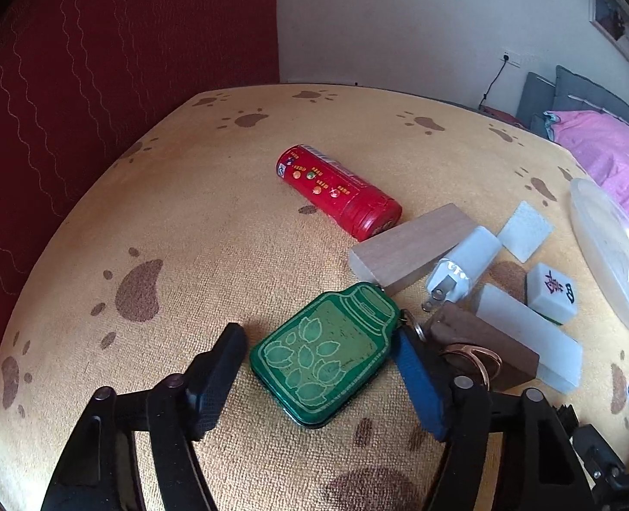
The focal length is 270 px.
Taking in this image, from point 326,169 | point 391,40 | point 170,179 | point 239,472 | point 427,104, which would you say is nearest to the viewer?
point 239,472

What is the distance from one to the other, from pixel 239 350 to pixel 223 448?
1.82 inches

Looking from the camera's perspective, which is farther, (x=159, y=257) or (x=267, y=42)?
(x=267, y=42)

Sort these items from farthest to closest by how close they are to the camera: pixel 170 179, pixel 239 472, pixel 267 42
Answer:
pixel 267 42, pixel 170 179, pixel 239 472

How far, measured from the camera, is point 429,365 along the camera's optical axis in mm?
81

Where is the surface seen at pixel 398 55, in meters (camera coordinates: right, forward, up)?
(0.462, 1.111, 1.112)

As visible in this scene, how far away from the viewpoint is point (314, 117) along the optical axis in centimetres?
27.6

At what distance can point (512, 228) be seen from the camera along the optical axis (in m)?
0.146

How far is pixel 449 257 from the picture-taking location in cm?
11.6

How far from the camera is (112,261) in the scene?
14.7 cm

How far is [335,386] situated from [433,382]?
0.037 metres

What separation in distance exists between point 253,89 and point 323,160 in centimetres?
31.3

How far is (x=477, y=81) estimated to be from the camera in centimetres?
110.9

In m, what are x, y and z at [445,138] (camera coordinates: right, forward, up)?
(0.149, 0.258, 0.134)

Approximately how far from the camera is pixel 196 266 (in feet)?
0.478

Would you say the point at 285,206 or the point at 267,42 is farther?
the point at 267,42

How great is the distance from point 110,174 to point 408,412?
1.107ft

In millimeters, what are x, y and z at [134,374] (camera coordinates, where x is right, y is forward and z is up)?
(-92, 102, -60)

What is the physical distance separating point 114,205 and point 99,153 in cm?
11.2

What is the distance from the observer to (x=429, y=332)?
10.3 centimetres

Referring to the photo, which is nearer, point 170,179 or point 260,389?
point 260,389

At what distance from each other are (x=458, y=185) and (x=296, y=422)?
0.213 metres

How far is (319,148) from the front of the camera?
22.8 cm
